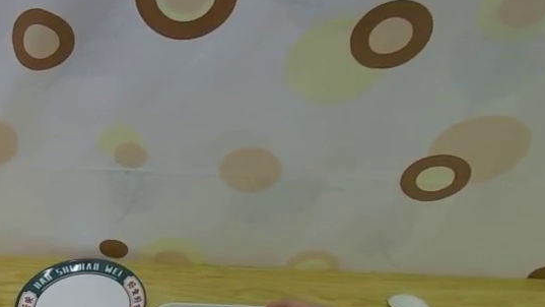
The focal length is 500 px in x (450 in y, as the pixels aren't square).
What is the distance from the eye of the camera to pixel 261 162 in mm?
641

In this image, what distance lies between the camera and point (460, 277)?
0.775 meters

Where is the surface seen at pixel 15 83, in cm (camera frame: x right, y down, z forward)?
(-28.7, -9.4, 53.3)

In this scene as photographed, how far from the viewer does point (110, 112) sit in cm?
57.3

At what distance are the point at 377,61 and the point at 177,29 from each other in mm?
206

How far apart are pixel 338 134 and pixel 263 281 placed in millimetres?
263

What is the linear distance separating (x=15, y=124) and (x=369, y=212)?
1.515 ft

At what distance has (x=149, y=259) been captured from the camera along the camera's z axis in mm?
728

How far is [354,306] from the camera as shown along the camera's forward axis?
0.700 m

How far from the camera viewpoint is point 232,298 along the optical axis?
2.272ft

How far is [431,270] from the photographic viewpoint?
0.773 metres

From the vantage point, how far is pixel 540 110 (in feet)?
2.114

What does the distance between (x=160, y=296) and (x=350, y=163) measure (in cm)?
31.2

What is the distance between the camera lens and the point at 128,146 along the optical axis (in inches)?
23.79

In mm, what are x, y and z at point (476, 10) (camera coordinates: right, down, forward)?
(178, -144, 566)

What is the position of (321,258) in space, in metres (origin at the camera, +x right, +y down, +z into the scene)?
(0.067, 0.165, 0.752)

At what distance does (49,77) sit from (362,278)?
0.519 m
